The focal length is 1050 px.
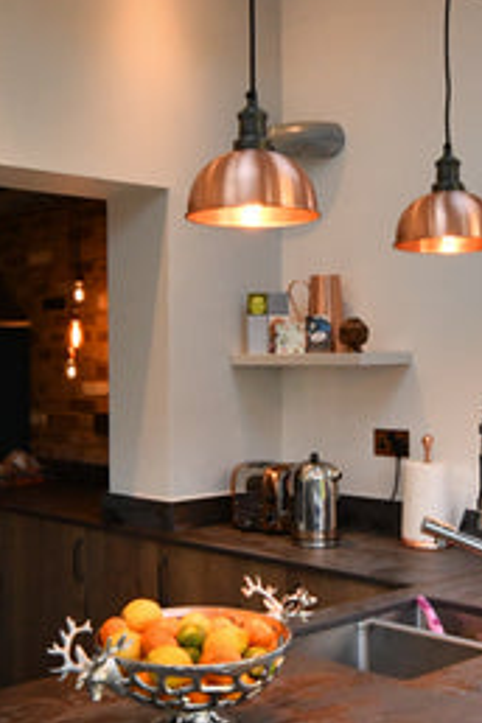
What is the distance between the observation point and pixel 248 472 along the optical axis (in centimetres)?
388

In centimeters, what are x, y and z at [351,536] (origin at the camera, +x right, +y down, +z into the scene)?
(39, 62, 366)

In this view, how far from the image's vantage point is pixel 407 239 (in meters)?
2.23

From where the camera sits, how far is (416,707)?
1.84 meters

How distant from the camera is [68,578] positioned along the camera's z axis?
3.99 metres

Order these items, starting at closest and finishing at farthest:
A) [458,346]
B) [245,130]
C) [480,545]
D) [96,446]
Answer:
[245,130] → [480,545] → [458,346] → [96,446]

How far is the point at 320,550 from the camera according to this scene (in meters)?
3.38

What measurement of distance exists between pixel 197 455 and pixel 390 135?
4.43 feet

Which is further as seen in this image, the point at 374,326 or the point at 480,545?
the point at 374,326

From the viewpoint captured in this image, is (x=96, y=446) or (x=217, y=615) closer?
(x=217, y=615)

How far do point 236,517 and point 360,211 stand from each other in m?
1.20

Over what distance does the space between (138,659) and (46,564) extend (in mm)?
2636

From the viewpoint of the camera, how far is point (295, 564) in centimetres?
316

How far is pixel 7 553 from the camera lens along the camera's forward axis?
4305 mm

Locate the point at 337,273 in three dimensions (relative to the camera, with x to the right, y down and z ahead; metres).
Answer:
(0.37, -0.33, 3.94)

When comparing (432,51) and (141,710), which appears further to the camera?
(432,51)

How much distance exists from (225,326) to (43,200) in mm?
1524

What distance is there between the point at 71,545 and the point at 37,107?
1.63 metres

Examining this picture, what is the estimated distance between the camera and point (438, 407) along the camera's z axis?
3.57 metres

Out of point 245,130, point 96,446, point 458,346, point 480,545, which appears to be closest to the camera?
point 245,130

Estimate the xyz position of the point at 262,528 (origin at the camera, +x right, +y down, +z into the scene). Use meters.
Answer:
(0.08, 0.59, 3.69)

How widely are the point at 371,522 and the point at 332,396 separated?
0.50m

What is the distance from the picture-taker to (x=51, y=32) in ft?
11.0
